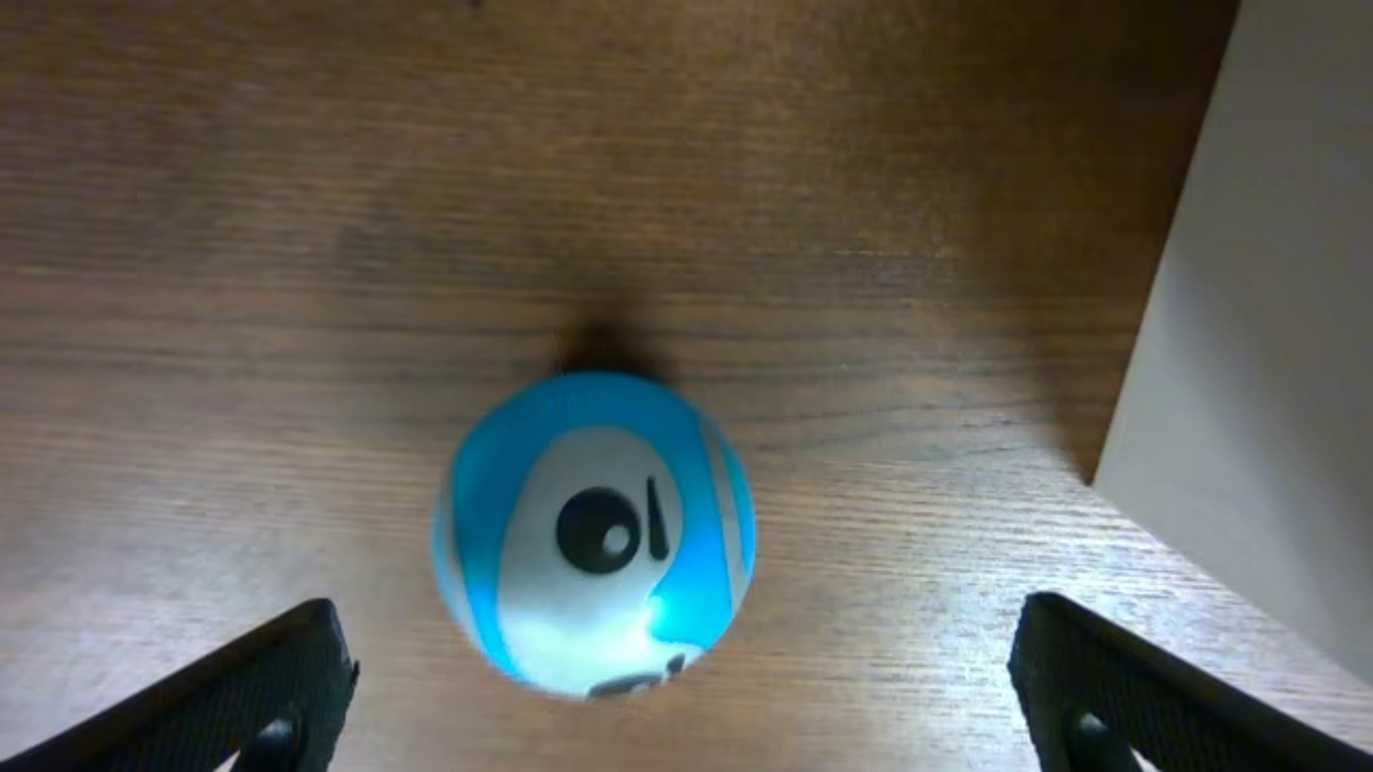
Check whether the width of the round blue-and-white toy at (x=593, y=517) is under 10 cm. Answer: Yes.
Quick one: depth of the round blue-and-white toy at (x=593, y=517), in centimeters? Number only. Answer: 10.6
